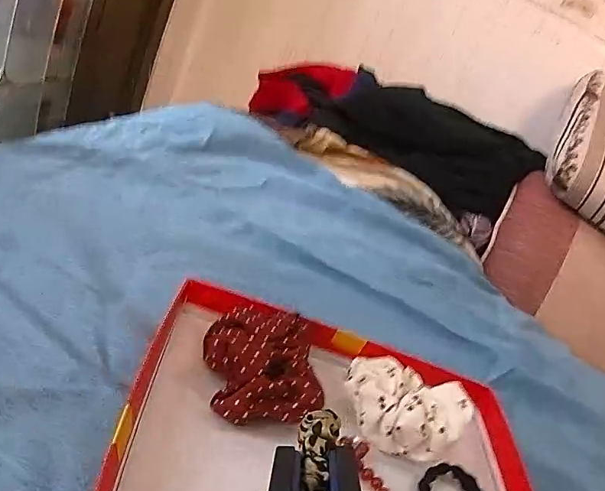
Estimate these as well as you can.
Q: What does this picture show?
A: A gripper is over a shallow open box of hair accessories resting on a cloth, with a pile of fabric behind it.
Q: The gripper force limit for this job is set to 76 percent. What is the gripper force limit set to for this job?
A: 76 percent
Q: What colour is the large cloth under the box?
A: The large cloth is blue.
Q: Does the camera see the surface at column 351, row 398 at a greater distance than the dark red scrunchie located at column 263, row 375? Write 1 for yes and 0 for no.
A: 1
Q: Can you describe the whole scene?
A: A shallow box holding scrunchies and a few other small items sits on a large spread-out cloth. Behind it is a heap of clothes or fabric near a pale wall, with a patterned cushion or bolster at the right. Dark gripper fingers reach in from the bottom edge, around a leopard-print item.
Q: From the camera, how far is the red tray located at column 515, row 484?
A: ~28.0 centimeters
